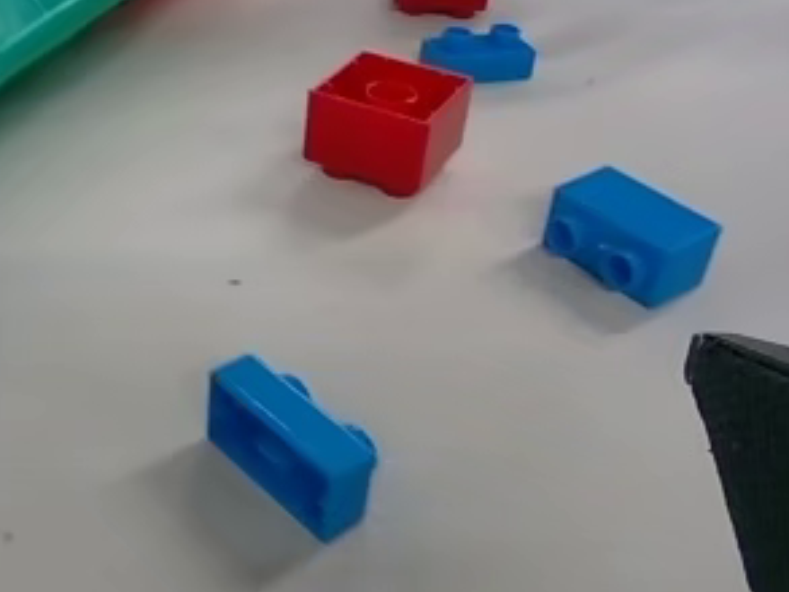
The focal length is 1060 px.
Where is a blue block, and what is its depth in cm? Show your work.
Location: (292, 442)
Edges: (212, 371), (365, 507)
Size in the image = sqrt((365 - 212)^2 + (507 - 371)^2) = 205 px
Actual size ≈ 3.5 cm
Distance = focal length * actual size / size in the image = 1060 * 3.5 / 205 = 18.1 cm
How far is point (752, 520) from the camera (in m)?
0.090
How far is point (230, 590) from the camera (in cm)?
16.3
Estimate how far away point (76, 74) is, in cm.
30.9
